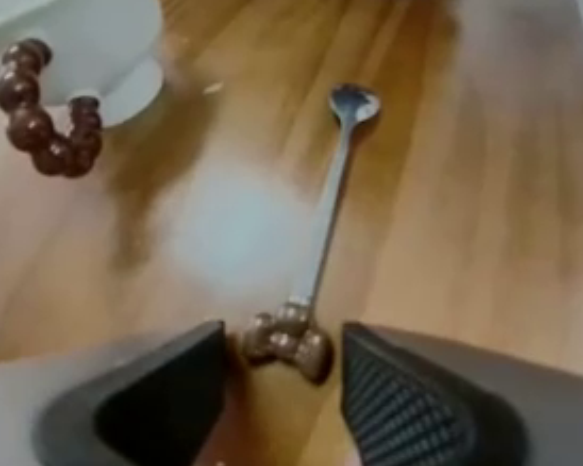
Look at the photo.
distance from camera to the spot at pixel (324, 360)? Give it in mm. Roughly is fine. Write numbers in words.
One hundred eight millimetres.
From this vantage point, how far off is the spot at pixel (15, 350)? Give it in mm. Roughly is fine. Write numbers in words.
One hundred seventeen millimetres.
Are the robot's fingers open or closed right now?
The gripper is open, with a gap between its fingertips.
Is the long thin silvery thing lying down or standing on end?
It is lying down on the wooden surface.
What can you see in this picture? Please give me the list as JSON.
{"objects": ["metal spoon with a brown decorative handle end", "white cup with a brown beaded handle", "wooden surface", "gripper fingers with dark tips"]}
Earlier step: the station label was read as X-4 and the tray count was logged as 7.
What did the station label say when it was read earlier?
The station label was read as X-4.
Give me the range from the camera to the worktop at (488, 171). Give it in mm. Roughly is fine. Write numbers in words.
One hundred thirty millimetres.
